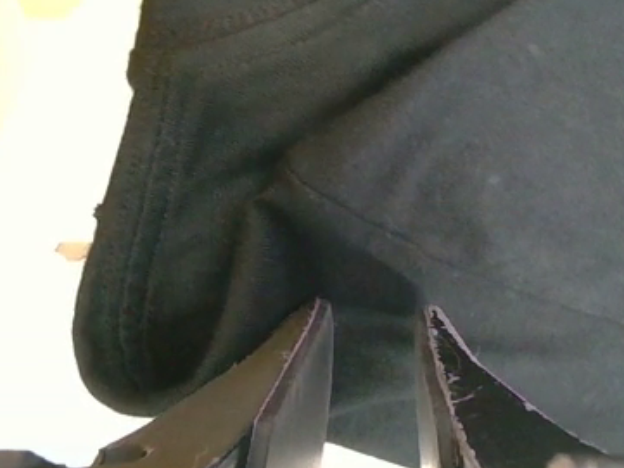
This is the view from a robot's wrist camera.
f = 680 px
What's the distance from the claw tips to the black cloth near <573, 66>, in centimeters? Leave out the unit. 6.8
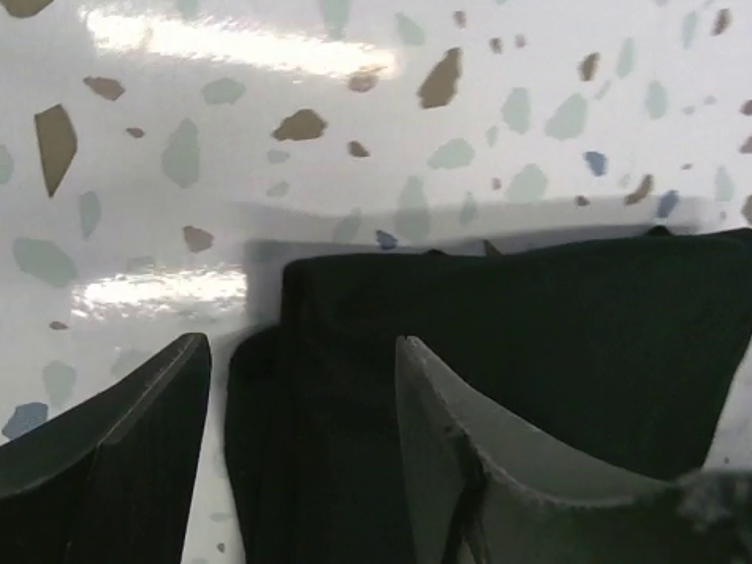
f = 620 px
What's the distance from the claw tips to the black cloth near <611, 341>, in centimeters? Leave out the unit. 19.5
